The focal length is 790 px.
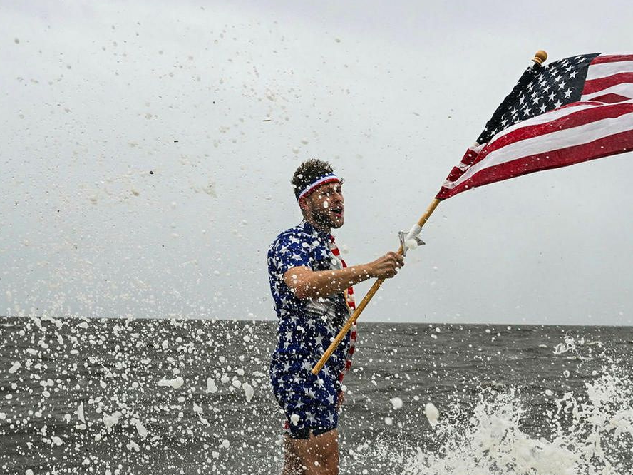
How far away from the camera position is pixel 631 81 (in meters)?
3.99

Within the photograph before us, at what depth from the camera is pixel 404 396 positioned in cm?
2045

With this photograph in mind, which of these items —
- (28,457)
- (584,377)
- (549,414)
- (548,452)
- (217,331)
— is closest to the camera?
(548,452)

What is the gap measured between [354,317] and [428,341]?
53.8 metres

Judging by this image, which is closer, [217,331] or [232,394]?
[232,394]

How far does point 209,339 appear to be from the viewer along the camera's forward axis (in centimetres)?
5393

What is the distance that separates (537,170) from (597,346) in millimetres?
55628

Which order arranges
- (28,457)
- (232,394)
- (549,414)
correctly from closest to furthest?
(28,457) < (549,414) < (232,394)

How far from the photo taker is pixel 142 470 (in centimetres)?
1087

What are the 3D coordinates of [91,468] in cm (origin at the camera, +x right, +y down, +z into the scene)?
(-317, 327, 1123)

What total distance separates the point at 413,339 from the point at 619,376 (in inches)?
1133

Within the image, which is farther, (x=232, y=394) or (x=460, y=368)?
(x=460, y=368)

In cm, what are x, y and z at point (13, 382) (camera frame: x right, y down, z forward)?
(-930, 448, 2456)

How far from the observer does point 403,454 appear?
461 inches

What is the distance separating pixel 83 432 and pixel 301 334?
38.7 feet

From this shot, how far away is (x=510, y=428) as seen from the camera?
656cm

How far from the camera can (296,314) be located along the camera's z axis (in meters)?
3.90

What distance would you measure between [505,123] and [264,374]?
18891 mm

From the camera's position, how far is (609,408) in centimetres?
2274

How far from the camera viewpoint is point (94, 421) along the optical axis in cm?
1610

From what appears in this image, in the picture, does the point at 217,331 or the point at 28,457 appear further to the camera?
the point at 217,331

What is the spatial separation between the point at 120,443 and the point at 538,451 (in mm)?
8695

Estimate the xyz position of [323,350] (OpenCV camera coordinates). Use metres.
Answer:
(0.04, 0.56, 3.89)
